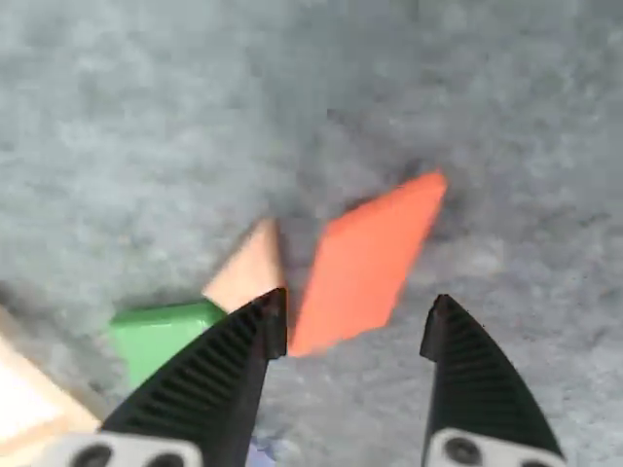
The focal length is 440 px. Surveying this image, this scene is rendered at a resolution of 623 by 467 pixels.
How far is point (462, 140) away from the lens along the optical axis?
0.118m

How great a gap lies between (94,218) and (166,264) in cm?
2.6

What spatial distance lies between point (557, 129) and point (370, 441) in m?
0.139

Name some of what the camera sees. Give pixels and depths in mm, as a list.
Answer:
- tan triangle (248, 269): 133 mm
- orange parallelogram (368, 261): 124 mm

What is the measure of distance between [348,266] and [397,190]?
0.025 meters

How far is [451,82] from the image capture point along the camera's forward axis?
0.363 feet

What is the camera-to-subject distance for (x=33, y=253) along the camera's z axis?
14.4 centimetres

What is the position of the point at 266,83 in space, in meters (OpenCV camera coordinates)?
(-0.010, -0.037, 0.113)

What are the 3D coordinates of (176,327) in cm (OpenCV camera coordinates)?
(-4.3, 3.3, 14.6)

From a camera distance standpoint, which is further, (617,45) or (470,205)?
(470,205)

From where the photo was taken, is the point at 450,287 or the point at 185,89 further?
the point at 450,287

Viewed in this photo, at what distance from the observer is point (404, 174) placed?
0.124 meters

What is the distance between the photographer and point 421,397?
0.555ft

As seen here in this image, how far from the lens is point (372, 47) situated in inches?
4.22

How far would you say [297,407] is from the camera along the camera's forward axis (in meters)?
0.176

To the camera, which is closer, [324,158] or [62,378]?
[324,158]

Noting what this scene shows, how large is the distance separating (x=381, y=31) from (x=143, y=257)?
9.7cm

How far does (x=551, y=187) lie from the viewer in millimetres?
124
